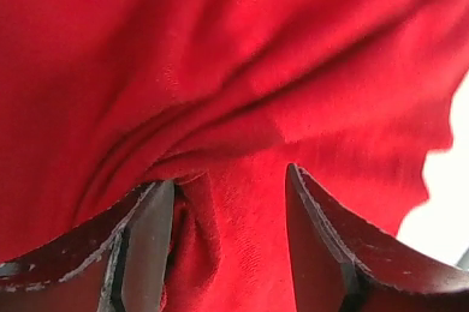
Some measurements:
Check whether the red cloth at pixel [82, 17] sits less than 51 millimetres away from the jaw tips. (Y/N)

N

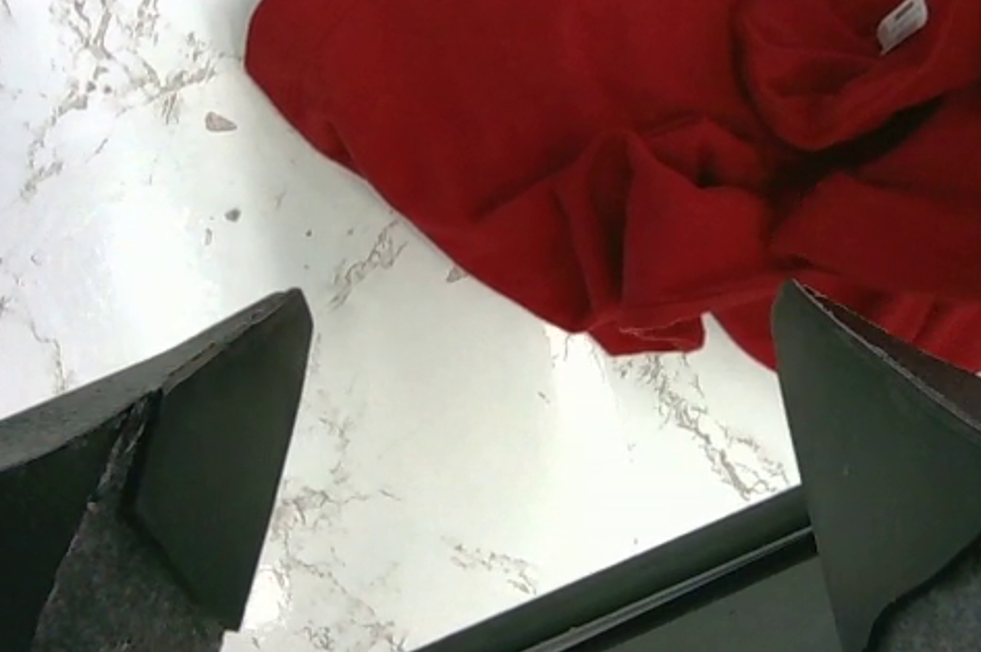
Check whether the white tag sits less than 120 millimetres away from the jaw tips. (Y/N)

N

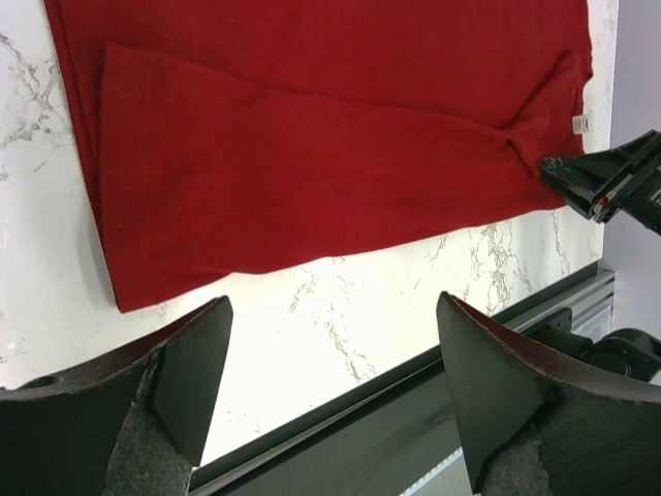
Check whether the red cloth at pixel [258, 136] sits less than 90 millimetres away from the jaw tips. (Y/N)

N

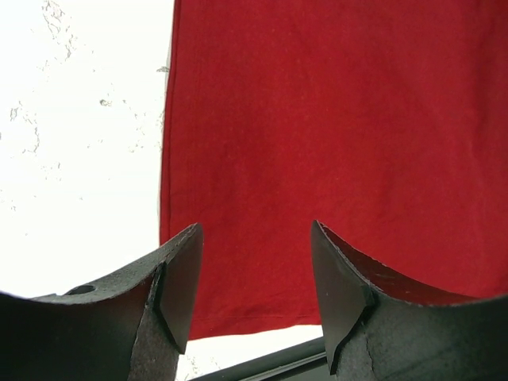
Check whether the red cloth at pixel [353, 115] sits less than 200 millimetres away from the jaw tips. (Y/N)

N

